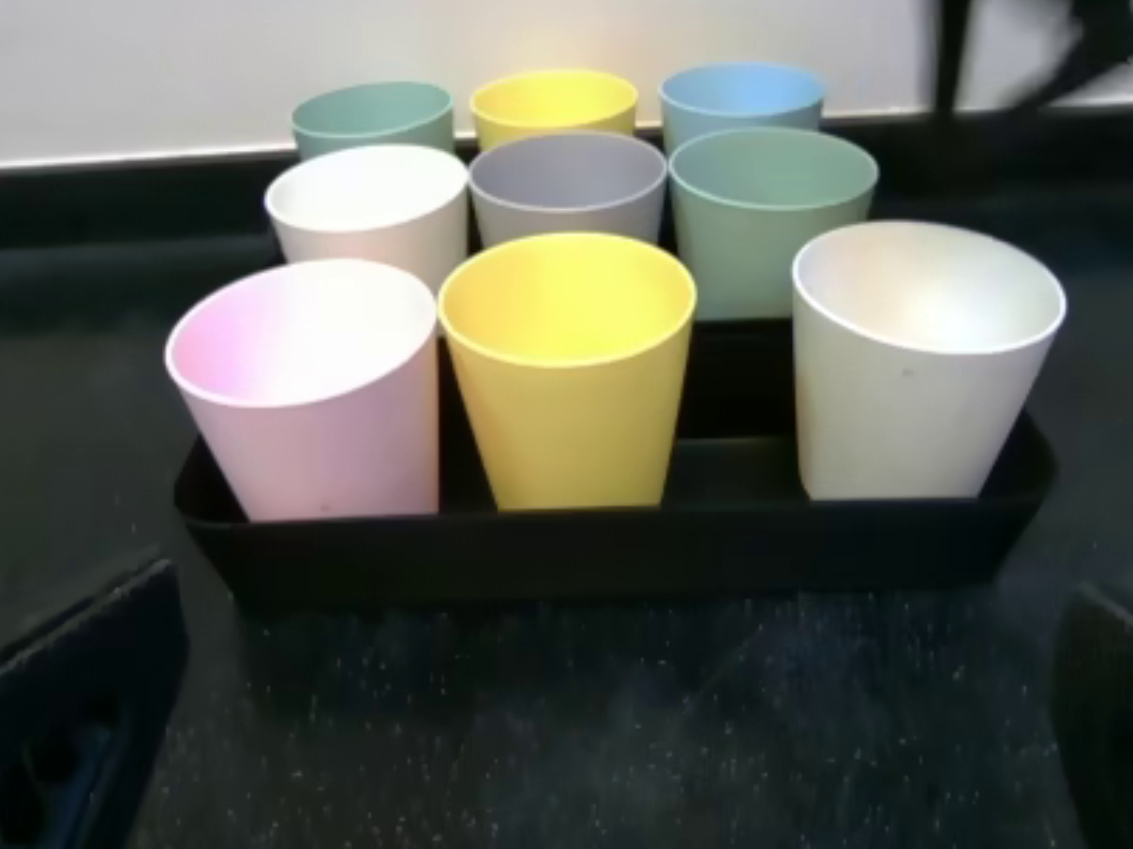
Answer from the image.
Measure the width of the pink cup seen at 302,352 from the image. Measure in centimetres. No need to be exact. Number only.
7
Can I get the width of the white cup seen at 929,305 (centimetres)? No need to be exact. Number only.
7
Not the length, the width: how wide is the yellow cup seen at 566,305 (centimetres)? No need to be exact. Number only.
6
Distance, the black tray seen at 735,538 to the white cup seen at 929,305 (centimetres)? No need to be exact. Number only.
10
